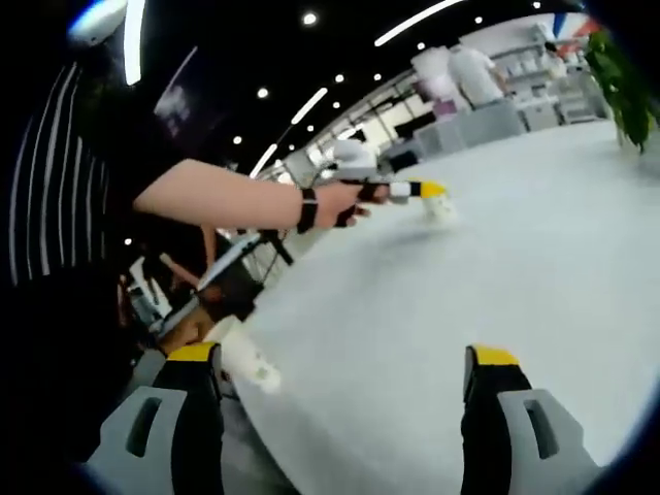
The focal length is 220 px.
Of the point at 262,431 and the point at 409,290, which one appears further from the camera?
the point at 409,290

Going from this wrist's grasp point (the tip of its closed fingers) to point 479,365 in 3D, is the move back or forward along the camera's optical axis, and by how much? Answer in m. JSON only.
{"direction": "back", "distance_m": 0.055}

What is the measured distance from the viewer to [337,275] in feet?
1.520

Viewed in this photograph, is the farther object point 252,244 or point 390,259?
point 252,244

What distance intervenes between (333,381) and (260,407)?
11.9 centimetres

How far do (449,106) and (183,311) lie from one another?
150.52 inches

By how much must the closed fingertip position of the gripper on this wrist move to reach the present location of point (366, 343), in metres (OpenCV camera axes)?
(0.020, 0.059, 0.125)

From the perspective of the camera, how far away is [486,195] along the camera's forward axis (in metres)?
0.392

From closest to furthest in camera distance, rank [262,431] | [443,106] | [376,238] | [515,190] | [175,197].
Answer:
[262,431] < [175,197] < [515,190] < [376,238] < [443,106]

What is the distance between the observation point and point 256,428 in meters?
0.194

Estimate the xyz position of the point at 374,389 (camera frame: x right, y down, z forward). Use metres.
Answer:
(0.034, 0.138, 0.187)

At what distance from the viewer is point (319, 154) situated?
517.1 cm

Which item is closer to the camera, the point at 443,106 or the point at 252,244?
the point at 252,244

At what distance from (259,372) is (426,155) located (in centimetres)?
218.4

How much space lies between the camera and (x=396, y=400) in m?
0.164

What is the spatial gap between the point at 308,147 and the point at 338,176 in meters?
5.471

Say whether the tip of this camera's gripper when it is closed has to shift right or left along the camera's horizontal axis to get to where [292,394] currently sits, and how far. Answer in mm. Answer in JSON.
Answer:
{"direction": "left", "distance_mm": 74}

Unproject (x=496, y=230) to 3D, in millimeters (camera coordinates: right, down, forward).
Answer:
(245, -33, 283)

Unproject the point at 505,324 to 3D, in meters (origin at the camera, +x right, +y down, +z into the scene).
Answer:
(0.159, 0.071, 0.159)

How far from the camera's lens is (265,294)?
0.616 metres

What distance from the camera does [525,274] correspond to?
185 millimetres

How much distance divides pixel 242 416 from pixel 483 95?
2.623 meters

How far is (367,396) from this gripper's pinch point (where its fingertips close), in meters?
0.107

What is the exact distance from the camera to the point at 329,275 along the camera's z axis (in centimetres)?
48.6

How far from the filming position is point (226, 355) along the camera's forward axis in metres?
0.216

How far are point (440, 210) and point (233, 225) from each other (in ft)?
1.196

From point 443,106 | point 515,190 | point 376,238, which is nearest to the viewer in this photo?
point 515,190
